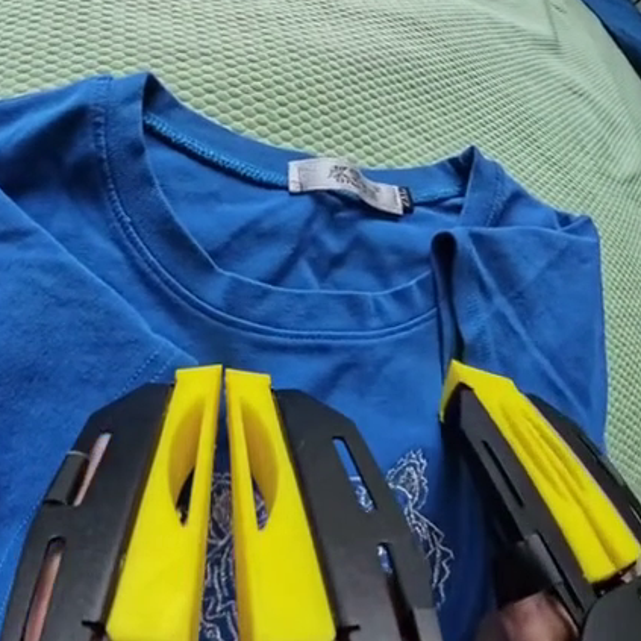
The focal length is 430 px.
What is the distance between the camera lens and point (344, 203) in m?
0.24

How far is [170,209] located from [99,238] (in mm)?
36

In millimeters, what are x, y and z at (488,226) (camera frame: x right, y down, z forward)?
(114, -65, 281)

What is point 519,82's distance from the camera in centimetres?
41.8

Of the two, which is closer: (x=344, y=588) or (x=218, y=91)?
(x=344, y=588)

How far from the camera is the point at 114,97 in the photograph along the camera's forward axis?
180 millimetres

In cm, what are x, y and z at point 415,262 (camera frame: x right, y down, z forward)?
(5.6, -3.4, 25.1)

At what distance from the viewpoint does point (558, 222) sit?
32.7 cm

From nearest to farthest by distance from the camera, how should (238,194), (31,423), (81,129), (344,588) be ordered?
(344,588) < (31,423) < (81,129) < (238,194)

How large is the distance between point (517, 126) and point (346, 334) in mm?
314

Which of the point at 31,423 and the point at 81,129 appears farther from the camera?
the point at 81,129

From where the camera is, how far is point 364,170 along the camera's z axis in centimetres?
26.3

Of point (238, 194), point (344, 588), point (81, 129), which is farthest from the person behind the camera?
point (238, 194)

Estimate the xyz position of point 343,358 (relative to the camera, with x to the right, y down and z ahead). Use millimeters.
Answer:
(12, 19, 216)

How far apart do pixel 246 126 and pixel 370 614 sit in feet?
0.80

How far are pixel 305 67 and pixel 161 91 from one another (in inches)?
4.38

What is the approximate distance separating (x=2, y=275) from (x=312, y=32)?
0.28 m

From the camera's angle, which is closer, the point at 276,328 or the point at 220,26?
the point at 276,328

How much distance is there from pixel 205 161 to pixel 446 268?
149 millimetres

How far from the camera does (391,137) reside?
28.8 centimetres

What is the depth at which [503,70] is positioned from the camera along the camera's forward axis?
0.41m

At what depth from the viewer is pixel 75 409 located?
150 millimetres

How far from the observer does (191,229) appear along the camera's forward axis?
0.20 m
